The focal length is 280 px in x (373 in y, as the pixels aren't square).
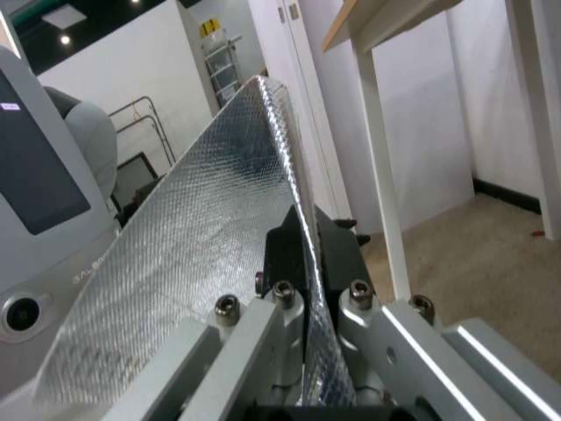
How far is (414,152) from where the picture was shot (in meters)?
1.300

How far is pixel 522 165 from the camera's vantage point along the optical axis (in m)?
1.075

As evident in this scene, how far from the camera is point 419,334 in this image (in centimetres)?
7.4

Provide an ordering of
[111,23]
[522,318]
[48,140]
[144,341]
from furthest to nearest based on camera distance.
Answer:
[111,23] > [522,318] > [48,140] > [144,341]

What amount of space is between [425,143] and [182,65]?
250.3 centimetres

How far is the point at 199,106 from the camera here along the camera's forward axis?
2993mm

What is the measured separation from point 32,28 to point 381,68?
5062 mm

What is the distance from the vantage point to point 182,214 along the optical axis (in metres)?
0.166

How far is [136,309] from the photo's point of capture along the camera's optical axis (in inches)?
6.29

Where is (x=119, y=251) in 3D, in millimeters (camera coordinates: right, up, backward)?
(-91, -17, -157)

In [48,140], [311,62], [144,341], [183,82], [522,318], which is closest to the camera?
[144,341]

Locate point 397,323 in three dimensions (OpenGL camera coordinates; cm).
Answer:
(3.1, -2.3, -7.7)

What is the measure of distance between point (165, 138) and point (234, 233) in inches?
122.69

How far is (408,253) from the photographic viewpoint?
123.3 centimetres

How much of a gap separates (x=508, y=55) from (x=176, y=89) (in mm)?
2784

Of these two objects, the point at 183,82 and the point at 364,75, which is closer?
the point at 364,75

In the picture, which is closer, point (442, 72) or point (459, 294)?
point (459, 294)

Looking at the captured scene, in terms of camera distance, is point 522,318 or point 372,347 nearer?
point 372,347

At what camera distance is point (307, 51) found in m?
1.084

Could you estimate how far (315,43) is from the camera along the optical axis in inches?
47.38

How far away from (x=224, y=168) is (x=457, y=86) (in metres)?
1.418

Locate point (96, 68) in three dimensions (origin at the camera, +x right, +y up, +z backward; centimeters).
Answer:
(-192.5, 111.2, -288.2)

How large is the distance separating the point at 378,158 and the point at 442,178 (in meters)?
0.633
